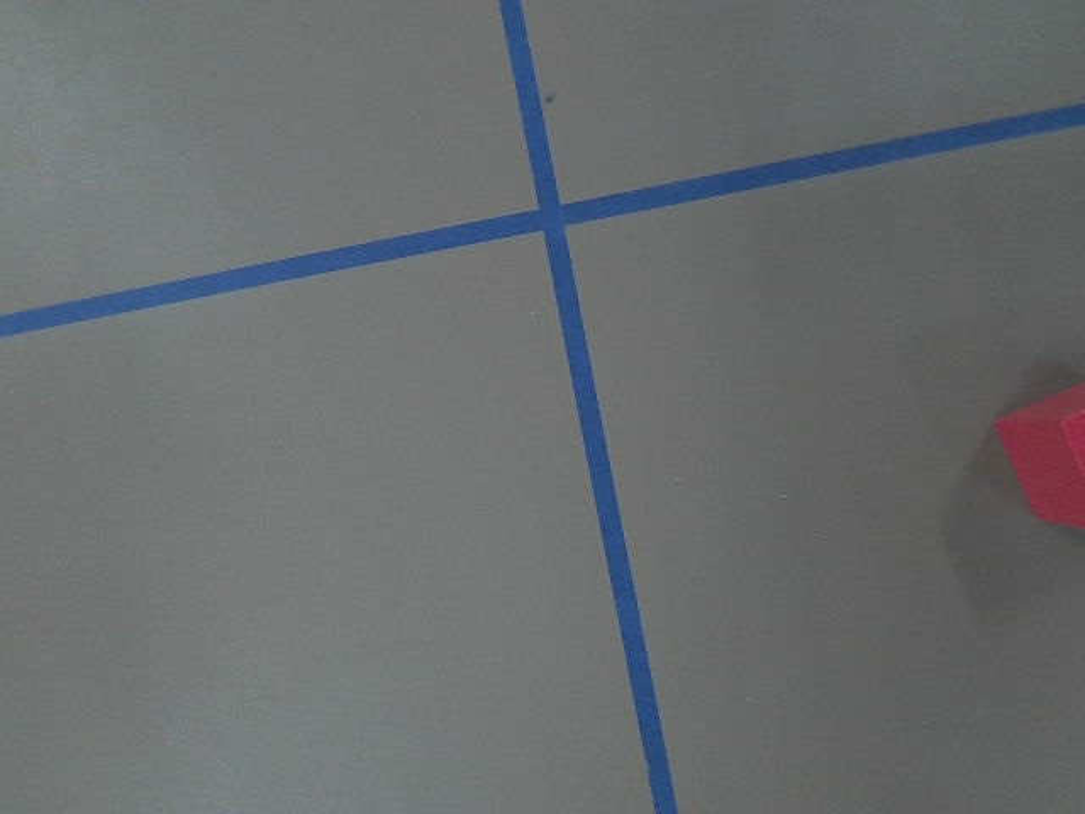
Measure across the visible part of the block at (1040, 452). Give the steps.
Physical span ≈ 5.2 cm
Opposite edges: (1040, 401), (1040, 518)
Span in the image = 518 - 401 = 117 px
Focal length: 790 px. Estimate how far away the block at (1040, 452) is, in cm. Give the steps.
Distance = focal length * physical span / span in the image = 790 * 5.2 / 117 = 35.1 cm
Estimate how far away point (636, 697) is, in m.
0.361
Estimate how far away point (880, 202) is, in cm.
36.1
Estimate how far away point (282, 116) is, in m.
0.369
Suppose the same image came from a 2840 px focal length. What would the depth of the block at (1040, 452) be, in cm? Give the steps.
Distance = focal length * physical span / span in the image = 2840 * 5.2 / 117 = 126.2 cm
